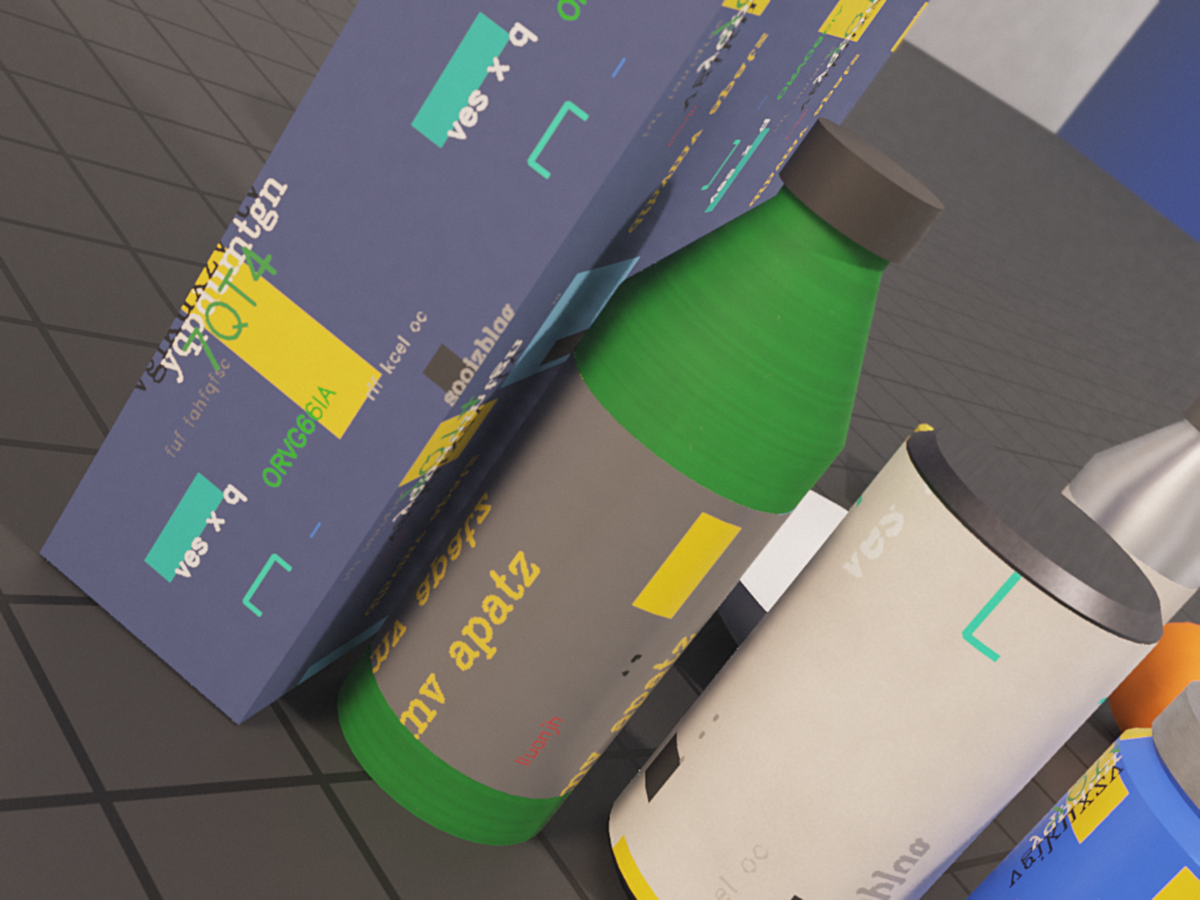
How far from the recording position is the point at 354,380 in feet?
0.99

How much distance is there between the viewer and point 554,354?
342mm

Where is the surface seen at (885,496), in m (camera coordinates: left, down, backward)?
(-0.059, 0.010, -0.330)

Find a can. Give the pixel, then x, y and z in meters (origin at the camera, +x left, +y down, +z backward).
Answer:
[891, 690], at (-0.058, 0.048, -0.319)

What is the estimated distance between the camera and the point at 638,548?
31.1cm

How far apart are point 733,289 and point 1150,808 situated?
13.6 cm

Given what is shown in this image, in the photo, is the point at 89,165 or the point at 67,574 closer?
the point at 67,574

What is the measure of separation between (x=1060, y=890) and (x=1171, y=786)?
3.2cm

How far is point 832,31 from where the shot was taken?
360 mm

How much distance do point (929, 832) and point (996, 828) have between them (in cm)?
19.0

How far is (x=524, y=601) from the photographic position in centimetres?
31.9

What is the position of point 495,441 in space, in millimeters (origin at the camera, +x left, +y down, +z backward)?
(23, -2, -352)

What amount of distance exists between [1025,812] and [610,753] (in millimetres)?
192

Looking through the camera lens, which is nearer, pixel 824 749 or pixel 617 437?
pixel 617 437

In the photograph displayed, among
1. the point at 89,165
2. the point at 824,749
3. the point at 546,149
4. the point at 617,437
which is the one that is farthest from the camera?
the point at 89,165

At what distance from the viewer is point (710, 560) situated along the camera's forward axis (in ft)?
1.03

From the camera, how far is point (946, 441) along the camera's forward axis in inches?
13.28

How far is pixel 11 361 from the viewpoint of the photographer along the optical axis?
38.9cm
